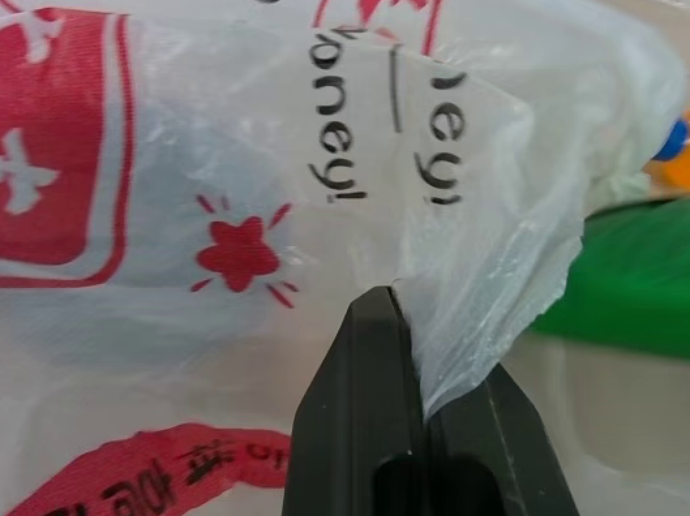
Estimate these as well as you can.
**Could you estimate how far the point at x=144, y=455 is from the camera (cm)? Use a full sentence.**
The estimated depth of the point at x=144, y=455 from the camera is 13 cm.

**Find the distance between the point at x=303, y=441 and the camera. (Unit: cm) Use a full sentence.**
Measured from the camera, the point at x=303, y=441 is 6 cm away.

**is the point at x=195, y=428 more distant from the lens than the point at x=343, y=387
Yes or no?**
yes

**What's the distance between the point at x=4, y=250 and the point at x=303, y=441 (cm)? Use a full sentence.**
The point at x=4, y=250 and the point at x=303, y=441 sit about 9 cm from each other.

